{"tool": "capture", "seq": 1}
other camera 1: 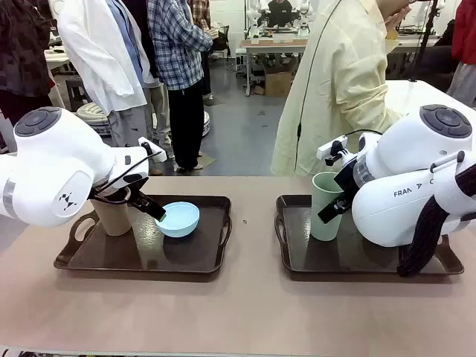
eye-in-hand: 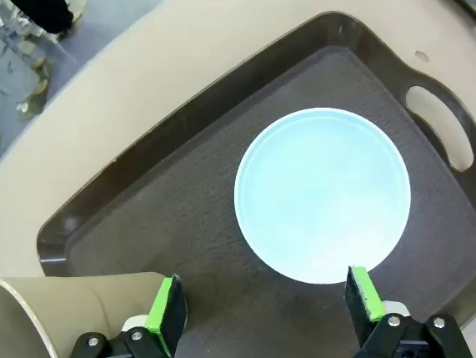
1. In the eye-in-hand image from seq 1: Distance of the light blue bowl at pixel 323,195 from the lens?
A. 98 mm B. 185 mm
B. 185 mm
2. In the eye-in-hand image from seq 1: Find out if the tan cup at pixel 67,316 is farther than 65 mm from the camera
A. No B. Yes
B. Yes
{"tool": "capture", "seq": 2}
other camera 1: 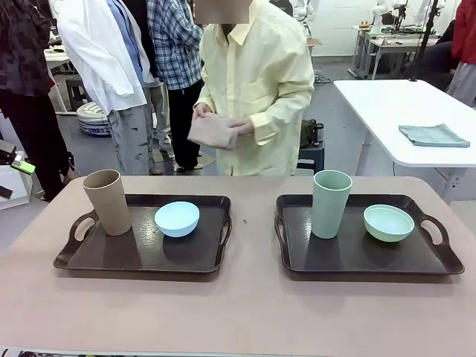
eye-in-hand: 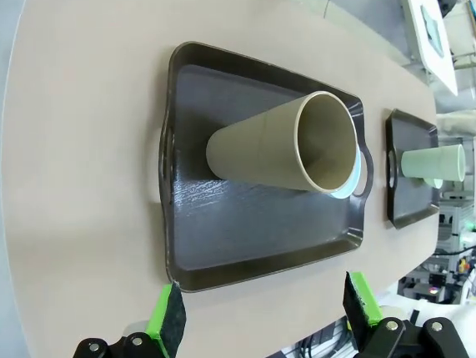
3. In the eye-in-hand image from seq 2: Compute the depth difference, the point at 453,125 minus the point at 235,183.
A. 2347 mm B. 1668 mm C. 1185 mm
B. 1668 mm
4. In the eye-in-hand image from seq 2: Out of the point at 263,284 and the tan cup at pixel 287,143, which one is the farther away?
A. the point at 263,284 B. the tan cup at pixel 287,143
A. the point at 263,284
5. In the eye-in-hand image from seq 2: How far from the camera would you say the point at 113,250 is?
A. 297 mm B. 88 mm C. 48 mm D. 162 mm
A. 297 mm
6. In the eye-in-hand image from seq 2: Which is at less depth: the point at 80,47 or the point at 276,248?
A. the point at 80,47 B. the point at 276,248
A. the point at 80,47
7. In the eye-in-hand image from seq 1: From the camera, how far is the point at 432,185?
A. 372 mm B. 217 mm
B. 217 mm
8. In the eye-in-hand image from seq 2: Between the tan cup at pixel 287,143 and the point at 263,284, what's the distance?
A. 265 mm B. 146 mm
A. 265 mm
